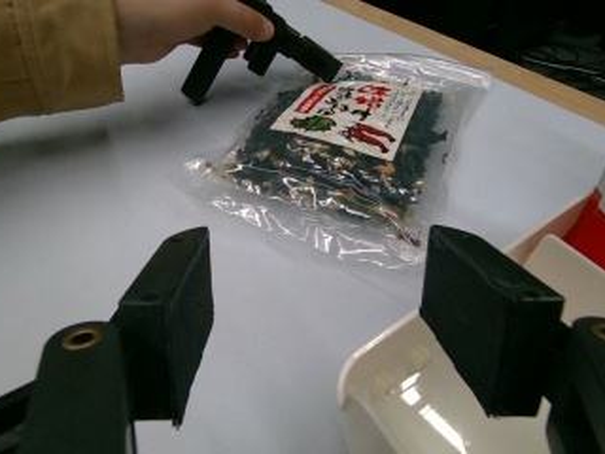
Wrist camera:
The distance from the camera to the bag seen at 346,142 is 31.6 cm.
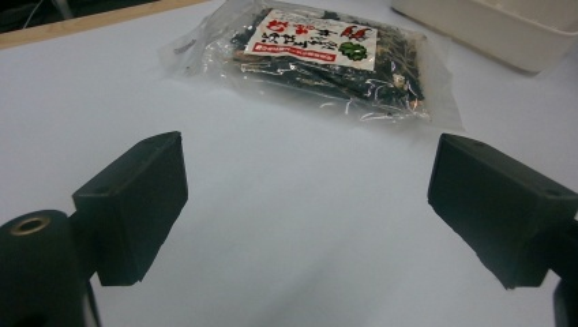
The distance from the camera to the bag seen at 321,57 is 26.9 cm.
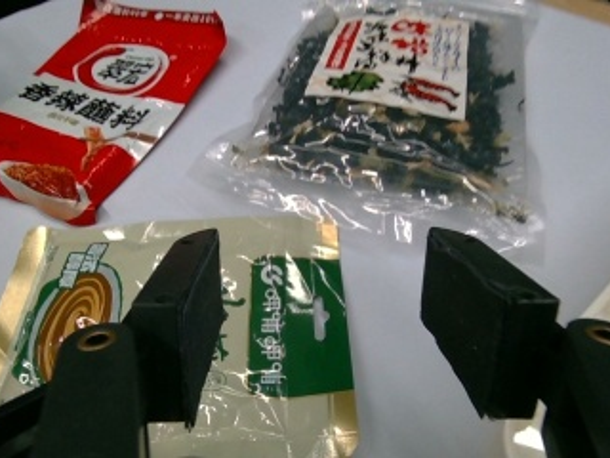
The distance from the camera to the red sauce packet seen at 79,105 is 30.7 cm.
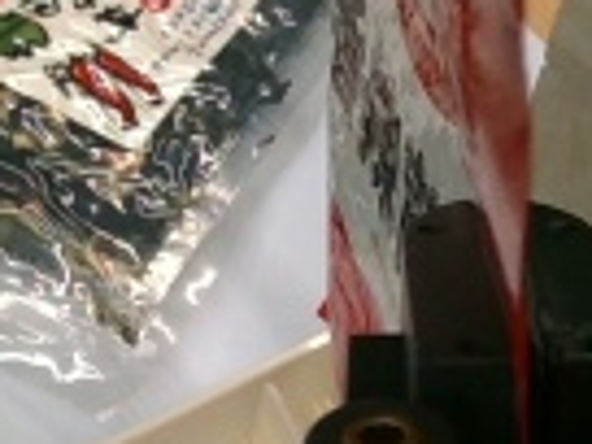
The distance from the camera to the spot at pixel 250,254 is 35.4 cm.
